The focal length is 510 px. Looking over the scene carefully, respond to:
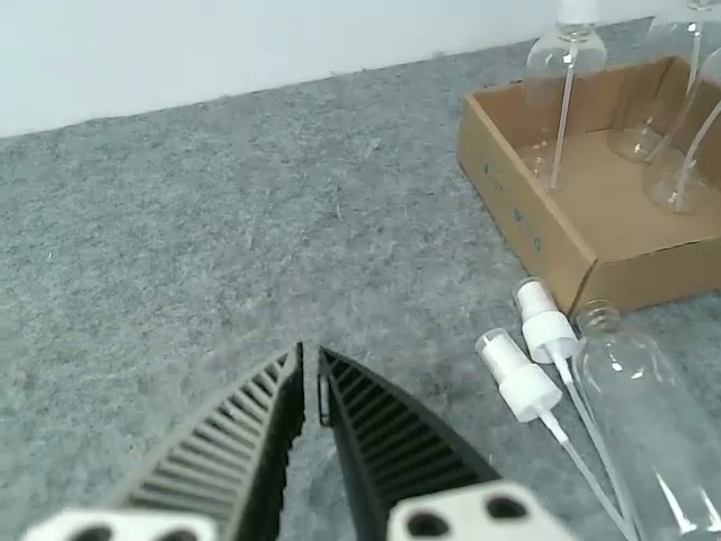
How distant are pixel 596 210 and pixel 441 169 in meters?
0.106

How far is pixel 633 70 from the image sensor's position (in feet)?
1.135

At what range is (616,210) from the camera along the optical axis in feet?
1.064

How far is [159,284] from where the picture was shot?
308 mm

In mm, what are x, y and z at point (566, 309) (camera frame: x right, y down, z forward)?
(105, 19, 259)

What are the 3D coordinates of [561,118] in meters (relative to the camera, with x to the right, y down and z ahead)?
(0.121, -0.092, 0.305)

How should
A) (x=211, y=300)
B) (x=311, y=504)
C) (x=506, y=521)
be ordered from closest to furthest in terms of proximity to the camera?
1. (x=506, y=521)
2. (x=311, y=504)
3. (x=211, y=300)

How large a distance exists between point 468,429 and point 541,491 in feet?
0.128

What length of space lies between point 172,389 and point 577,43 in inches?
10.91

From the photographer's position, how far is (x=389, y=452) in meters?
0.093

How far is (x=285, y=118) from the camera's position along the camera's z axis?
418 mm

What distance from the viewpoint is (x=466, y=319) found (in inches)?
10.91

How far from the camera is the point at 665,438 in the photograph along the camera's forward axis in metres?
0.229

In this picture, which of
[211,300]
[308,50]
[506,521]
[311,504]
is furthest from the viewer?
[308,50]

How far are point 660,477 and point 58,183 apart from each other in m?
0.417

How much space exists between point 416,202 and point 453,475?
0.884 feet

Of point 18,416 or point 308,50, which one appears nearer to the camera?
point 18,416

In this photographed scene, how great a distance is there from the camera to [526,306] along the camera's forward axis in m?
0.265

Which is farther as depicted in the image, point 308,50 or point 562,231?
point 308,50

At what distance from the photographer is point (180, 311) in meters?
0.293

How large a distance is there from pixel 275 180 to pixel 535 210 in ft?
0.606

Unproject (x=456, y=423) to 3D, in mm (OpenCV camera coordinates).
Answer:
(46, 71, 241)

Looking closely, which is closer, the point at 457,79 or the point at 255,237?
the point at 255,237
